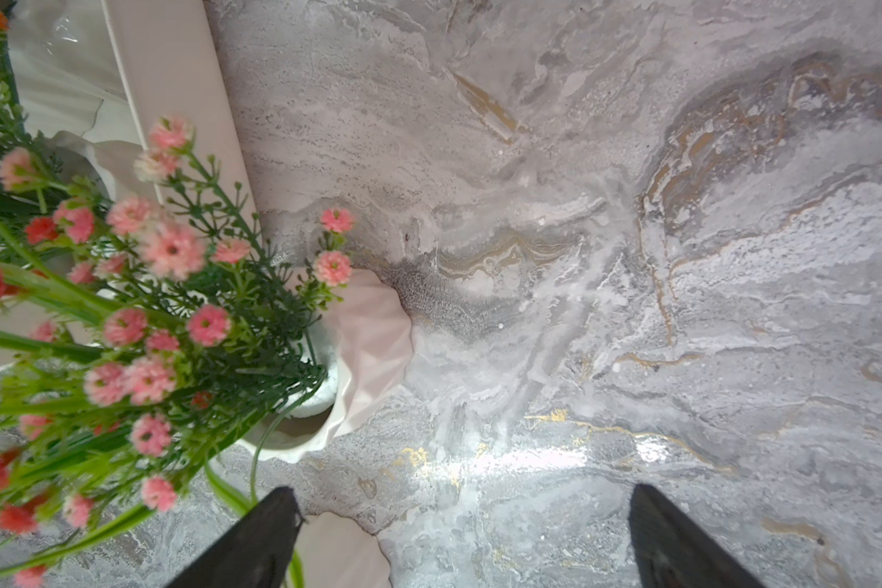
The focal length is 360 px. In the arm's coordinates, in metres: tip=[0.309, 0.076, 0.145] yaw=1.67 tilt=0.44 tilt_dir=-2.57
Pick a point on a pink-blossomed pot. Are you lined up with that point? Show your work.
Pink-blossomed pot: pixel (362, 331)
Spot straight below the gripper: (506, 372)
Gap right in the image ≈ -0.065 m
Gap up in the image ≈ 0.031 m
Image right, in the arm's axes = (cos(yaw), sin(yaw)) = (cos(1.67), sin(1.67)) = (-0.099, 0.995)
Image up, in the arm's axes = (-sin(yaw), cos(yaw)) = (-0.995, -0.099)
Move = gap right · image right + gap up · image up = -0.065 · (-0.099, 0.995) + 0.031 · (-0.995, -0.099) = (-0.024, -0.068) m
Goal = tip + move = (0.309, 0.076) + (-0.024, -0.068) = (0.285, 0.008) m
Length of the move = √((-0.024)² + (-0.068)²) = 0.072 m
Lined up (within 0.02 m)? 0.072 ≥ 0.02, so no
